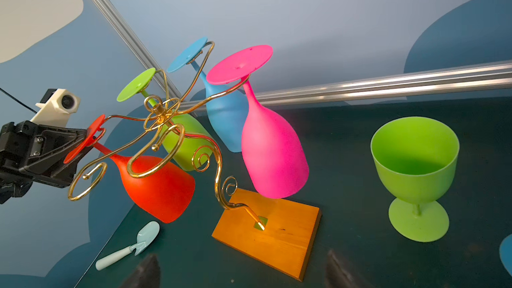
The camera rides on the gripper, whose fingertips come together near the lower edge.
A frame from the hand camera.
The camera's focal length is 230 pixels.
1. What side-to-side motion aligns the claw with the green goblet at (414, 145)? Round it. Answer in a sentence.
It comes to 9 inches to the right.
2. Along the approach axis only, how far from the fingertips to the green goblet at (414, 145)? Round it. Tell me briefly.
8 inches ahead.
